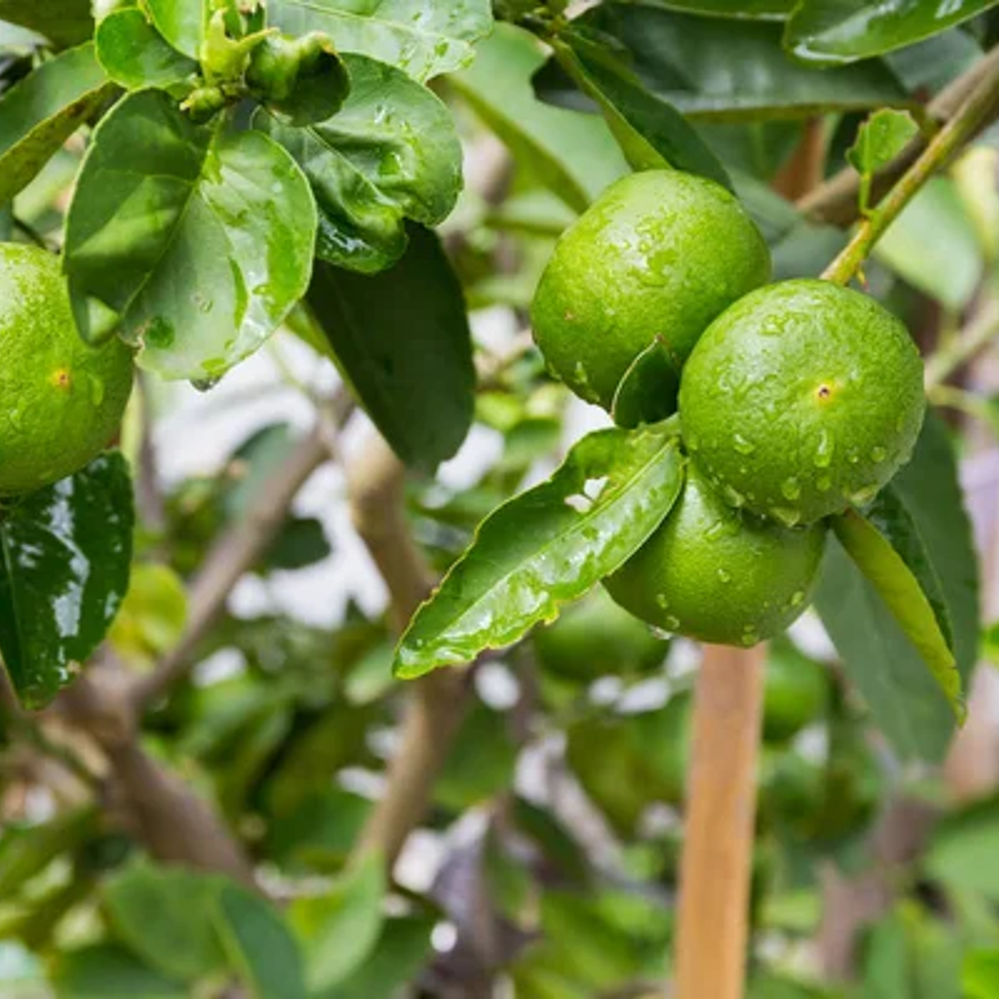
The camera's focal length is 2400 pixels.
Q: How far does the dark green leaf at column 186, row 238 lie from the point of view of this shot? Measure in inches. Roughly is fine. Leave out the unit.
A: 18
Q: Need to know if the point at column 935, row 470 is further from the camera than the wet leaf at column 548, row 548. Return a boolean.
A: True
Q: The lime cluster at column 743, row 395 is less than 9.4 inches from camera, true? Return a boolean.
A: False
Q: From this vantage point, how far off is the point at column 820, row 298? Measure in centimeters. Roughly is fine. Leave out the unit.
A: 48
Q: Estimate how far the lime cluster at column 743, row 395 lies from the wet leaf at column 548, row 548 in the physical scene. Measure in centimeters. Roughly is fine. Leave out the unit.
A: 5
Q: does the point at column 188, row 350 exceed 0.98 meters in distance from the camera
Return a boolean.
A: False
